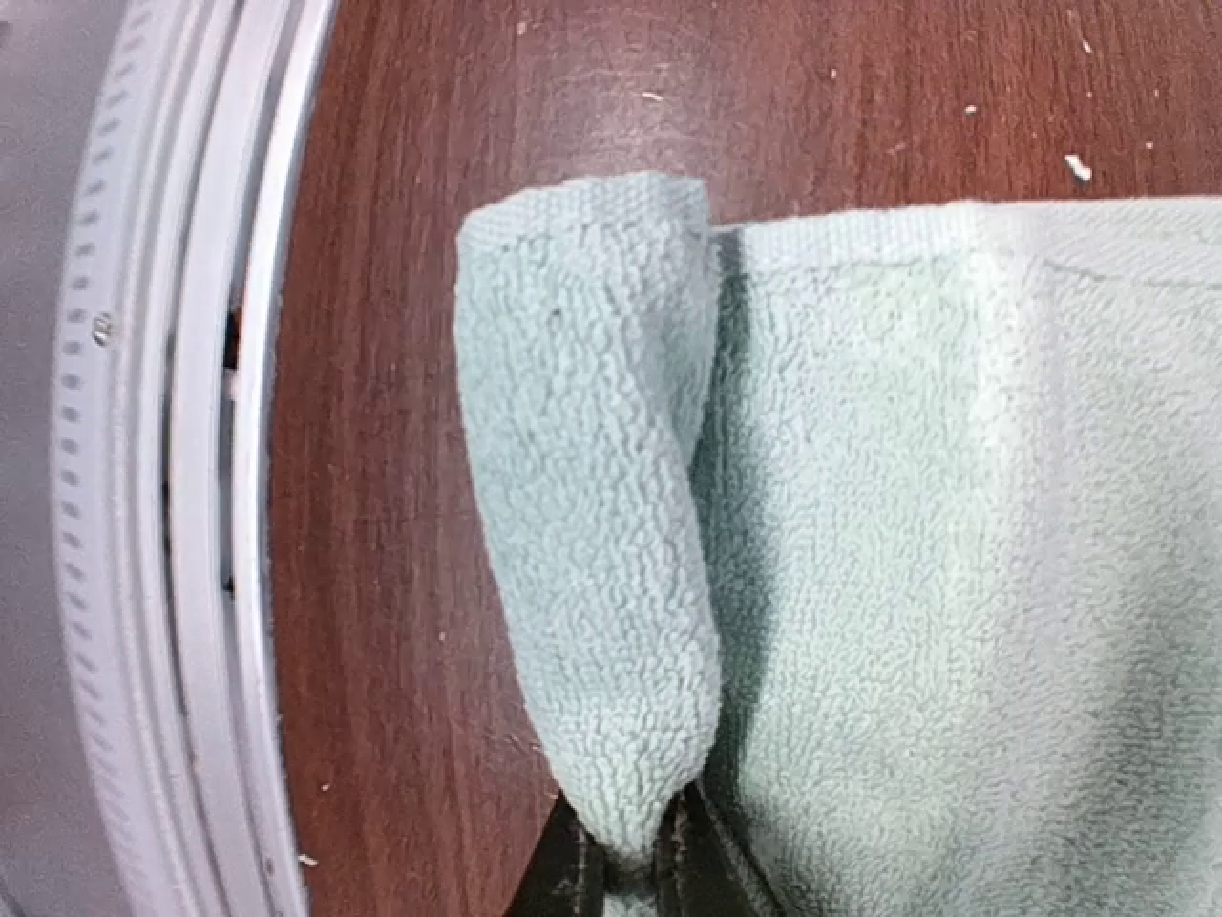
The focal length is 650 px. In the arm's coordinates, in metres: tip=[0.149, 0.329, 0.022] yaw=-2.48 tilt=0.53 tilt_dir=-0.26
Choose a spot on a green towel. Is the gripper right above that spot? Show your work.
Green towel: at (850, 491)
Where the gripper would land: (658, 764)
Error right in the picture ≈ 0.032 m
Error up in the picture ≈ 0.049 m
Picture right, in the arm's axes = (cos(yaw), sin(yaw)) = (cos(-2.48), sin(-2.48)) = (-0.789, -0.614)
Picture up, in the arm's axes = (-sin(yaw), cos(yaw)) = (0.614, -0.789)
Move = error right × picture right + error up × picture up = 0.032 × (-0.789, -0.614) + 0.049 × (0.614, -0.789) = (0.005, -0.058) m
Target = tip + move = (0.149, 0.329) + (0.005, -0.058) = (0.154, 0.271) m
Distance to move = √(0.005² + (-0.058)²) = 0.058 m
Lined up (within 0.02 m)? 0.058 ≥ 0.02, so no
